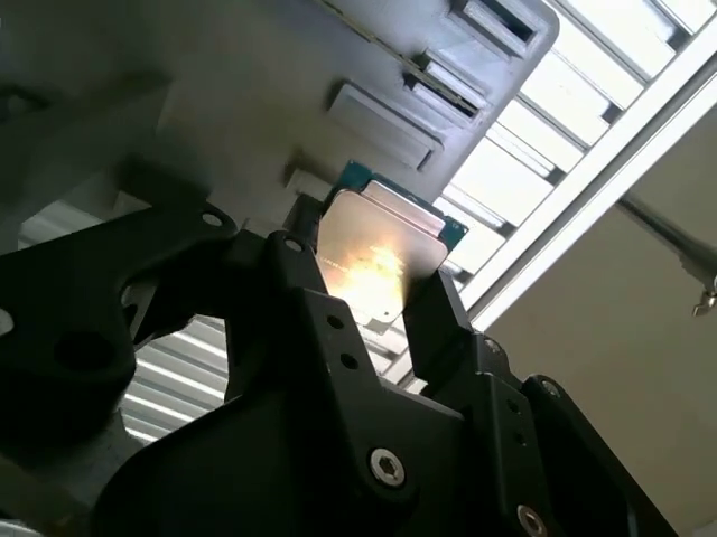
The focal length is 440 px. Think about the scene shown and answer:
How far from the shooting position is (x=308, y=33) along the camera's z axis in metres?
0.201

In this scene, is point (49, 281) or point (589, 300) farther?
point (589, 300)

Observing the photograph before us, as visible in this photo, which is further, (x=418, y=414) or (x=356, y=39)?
(x=356, y=39)

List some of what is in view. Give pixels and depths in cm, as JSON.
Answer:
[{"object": "cpu", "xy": [375, 261], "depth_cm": 14.4}]

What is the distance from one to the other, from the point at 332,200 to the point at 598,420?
1780 mm

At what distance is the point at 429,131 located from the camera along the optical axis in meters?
0.223

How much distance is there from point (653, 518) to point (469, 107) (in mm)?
165

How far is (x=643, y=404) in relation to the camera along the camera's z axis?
1532 millimetres

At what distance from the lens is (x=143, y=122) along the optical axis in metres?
0.201

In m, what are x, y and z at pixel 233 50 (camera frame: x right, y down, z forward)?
(-0.058, -0.101, 0.205)

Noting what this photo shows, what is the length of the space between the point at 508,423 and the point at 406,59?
164 mm

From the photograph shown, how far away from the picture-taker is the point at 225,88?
0.214 m

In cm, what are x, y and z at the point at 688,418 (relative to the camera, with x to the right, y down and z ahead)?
(119.5, 54.8, 158.4)

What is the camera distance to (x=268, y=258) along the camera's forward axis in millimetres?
104

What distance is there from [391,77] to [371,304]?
4.73 inches

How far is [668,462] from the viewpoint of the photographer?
5.699 ft

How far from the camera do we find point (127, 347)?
0.065 m
